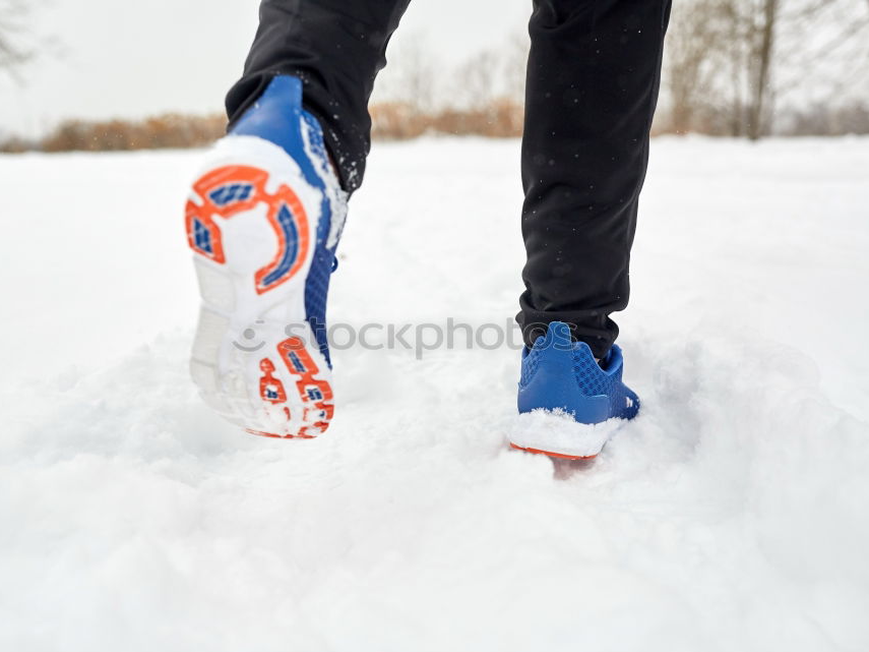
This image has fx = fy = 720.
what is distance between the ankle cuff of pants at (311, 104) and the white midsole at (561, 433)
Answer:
Looks like 353 mm.
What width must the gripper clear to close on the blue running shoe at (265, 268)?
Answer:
Close to 97 mm.
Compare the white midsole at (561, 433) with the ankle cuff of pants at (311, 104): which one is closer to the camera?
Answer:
The ankle cuff of pants is nearer the lens.
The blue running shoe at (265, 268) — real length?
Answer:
Around 249 mm long.
